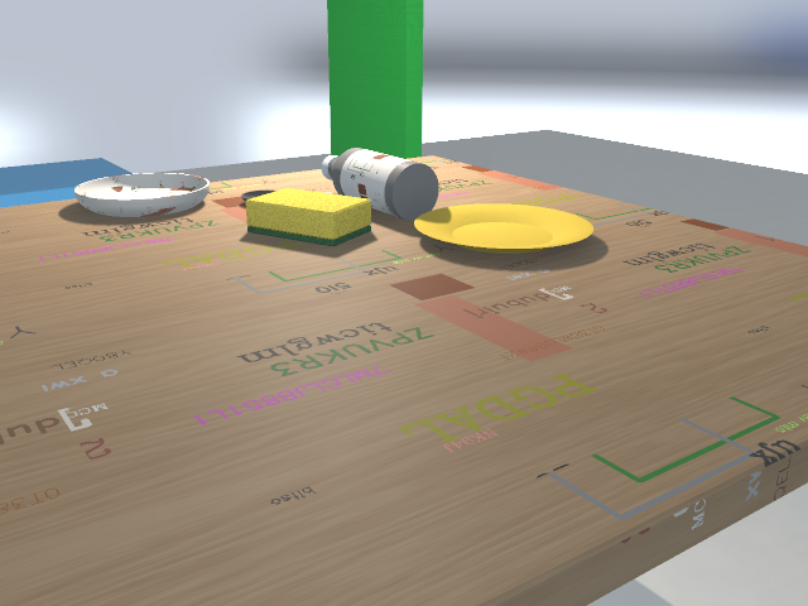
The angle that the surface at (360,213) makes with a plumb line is 0°.
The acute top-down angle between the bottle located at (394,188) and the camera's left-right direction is 54°.
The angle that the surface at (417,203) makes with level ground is 90°.
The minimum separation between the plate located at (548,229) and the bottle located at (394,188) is 0.02 m.
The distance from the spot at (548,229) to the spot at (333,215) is 0.22 m.
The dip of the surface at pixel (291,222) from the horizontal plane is 90°.
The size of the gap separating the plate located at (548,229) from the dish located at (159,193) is 0.26 m.
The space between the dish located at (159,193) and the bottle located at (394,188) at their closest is 0.13 m.
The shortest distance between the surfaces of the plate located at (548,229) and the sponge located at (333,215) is 0.05 m.
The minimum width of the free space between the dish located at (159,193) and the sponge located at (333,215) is 0.11 m.
